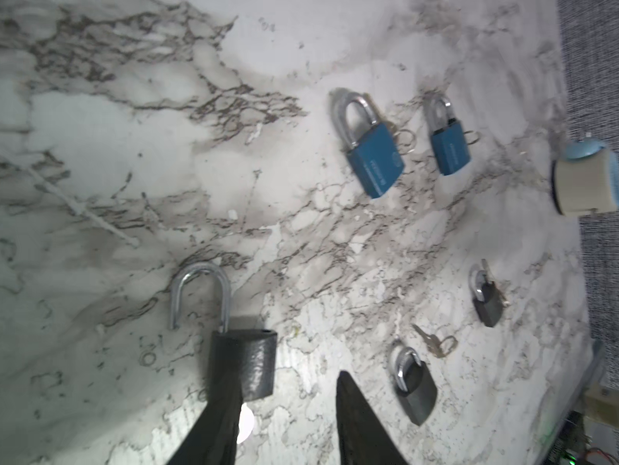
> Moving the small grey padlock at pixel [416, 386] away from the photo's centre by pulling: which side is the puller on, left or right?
Right.
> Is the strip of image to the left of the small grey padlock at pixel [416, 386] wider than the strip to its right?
Yes.
